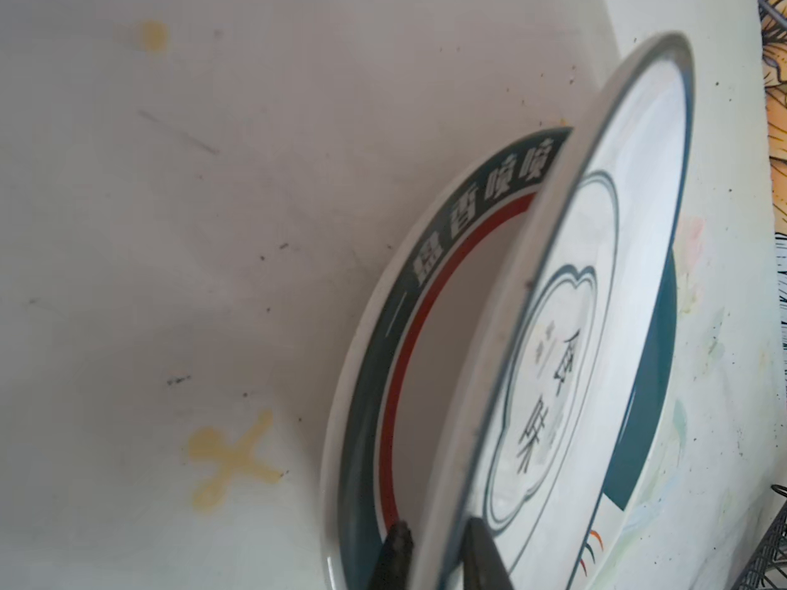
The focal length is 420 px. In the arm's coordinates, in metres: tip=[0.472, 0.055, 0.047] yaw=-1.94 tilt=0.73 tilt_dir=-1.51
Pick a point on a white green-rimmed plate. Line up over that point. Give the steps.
White green-rimmed plate: at (621, 237)
Spot straight below the gripper: (379, 499)
Error right in the picture: about 0.101 m
Error up in the picture: about 0.061 m
Picture right, in the arm's axes = (cos(yaw), sin(yaw)) = (cos(-1.94), sin(-1.94)) = (-0.361, -0.933)
Picture up, in the arm's axes = (-sin(yaw), cos(yaw)) = (0.933, -0.361)
Move = error right * picture right + error up * picture up = 0.101 * (-0.361, -0.933) + 0.061 * (0.933, -0.361) = (0.020, -0.116) m
New position = tip + move = (0.472, 0.055) + (0.020, -0.116) = (0.492, -0.061) m
Distance to move = sqrt(0.020^2 + (-0.116)^2) = 0.118 m
Lined up to begin with (within 0.02 m)? 0.118 >= 0.02, so no
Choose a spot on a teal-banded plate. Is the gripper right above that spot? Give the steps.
Teal-banded plate: at (412, 283)
Spot straight below the gripper: (379, 499)
Error right in the picture: about 0.010 m
Error up in the picture: about 0.053 m
Picture right, in the arm's axes = (cos(yaw), sin(yaw)) = (cos(-1.94), sin(-1.94)) = (-0.361, -0.933)
Picture up, in the arm's axes = (-sin(yaw), cos(yaw)) = (0.933, -0.361)
Move = error right * picture right + error up * picture up = 0.010 * (-0.361, -0.933) + 0.053 * (0.933, -0.361) = (0.046, -0.028) m
New position = tip + move = (0.472, 0.055) + (0.046, -0.028) = (0.518, 0.027) m
Distance to move = sqrt(0.046^2 + (-0.028)^2) = 0.054 m
Lined up (within 0.02 m)? 0.054 >= 0.02, so no
